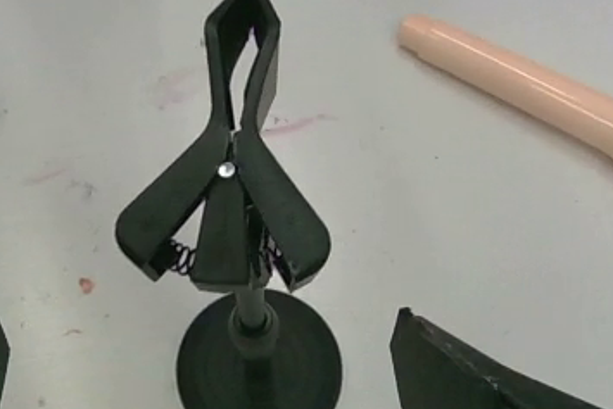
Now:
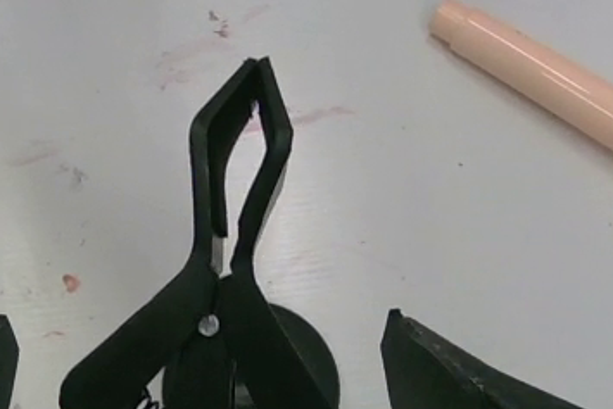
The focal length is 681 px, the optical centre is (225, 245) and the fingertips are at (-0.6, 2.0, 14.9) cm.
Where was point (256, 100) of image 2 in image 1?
[252, 26]
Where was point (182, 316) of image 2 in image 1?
[204, 168]
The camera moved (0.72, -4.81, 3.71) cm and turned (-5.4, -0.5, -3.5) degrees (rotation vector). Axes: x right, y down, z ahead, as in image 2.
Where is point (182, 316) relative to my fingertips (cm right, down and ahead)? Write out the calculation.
Match in image 1: (204, 168)
Lens distortion: small
Without the rotation = (204, 168) rotated by (5.4, 0.5, 3.5) degrees = (216, 101)
Shift in y = 101 - 316 = -215 px
Pixels from centre = 101 - 245 = -144 px
Depth = (focal length * move down - pixels from centre * move ahead) / shift = (681 * (-4.81) - (-144) * 3.71) / (-215) = (-3275.61 - (-534.24)) / (-215) = -2741.37 / (-215) = 12.8 cm
Right of the camera = (x - centre x) * depth / focal length = (182 - 225) * 12.8 / 681 = -0.8 cm
Down from the camera = (y - centre y) * depth / focal length = (316 - 245) * 12.8 / 681 = 1.3 cm
From the fingertips = (right, down, depth) - fingertips = (-0.8, 1.3, 12.8) - (-0.6, 2.0, 14.9) = (-0.2, -0.7, -2.1) cm
Between the fingers? no
